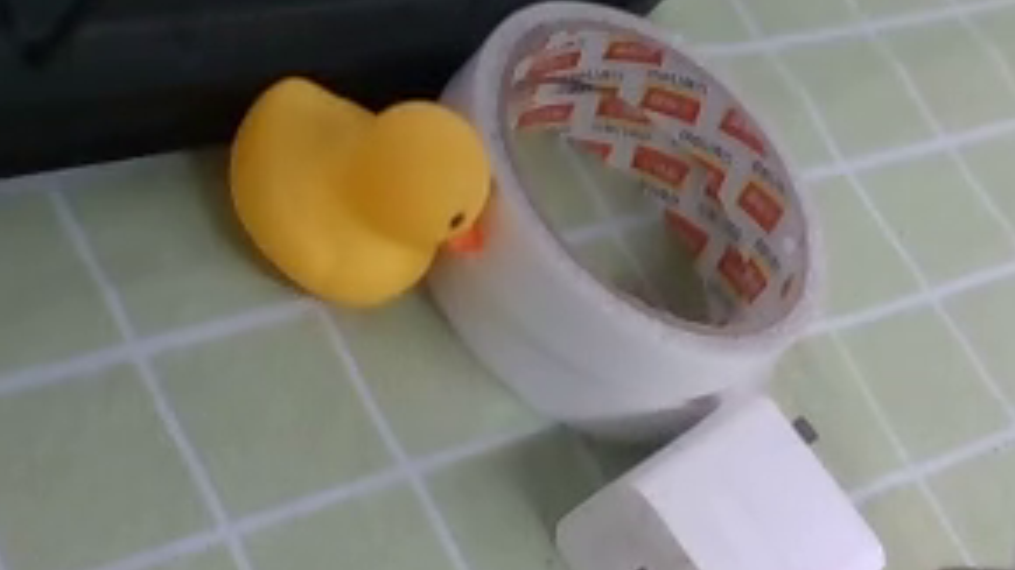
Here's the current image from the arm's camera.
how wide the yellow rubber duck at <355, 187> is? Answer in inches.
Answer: 2.0 inches
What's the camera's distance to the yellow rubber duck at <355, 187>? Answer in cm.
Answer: 42.7 centimeters
